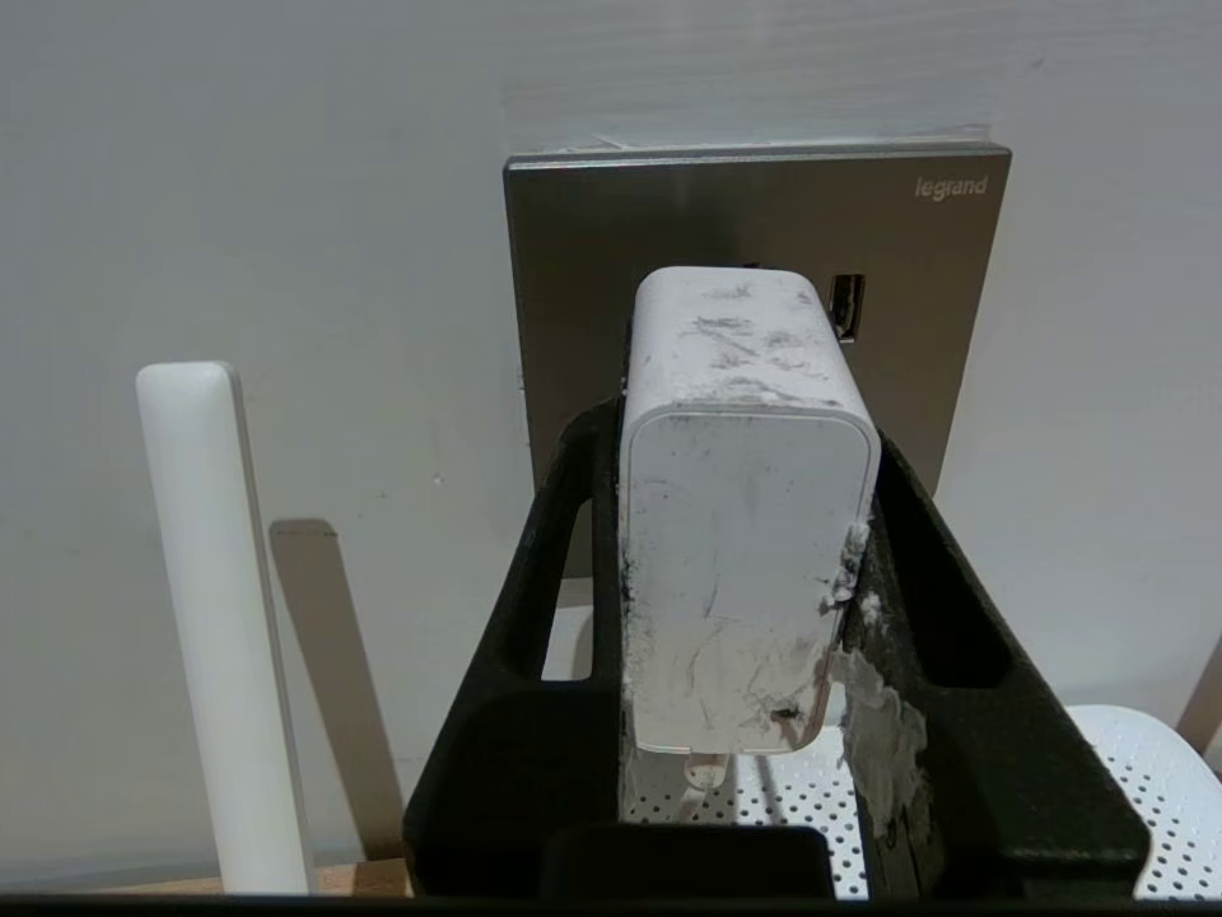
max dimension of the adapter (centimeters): 7
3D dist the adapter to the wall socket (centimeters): 7
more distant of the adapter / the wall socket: wall socket
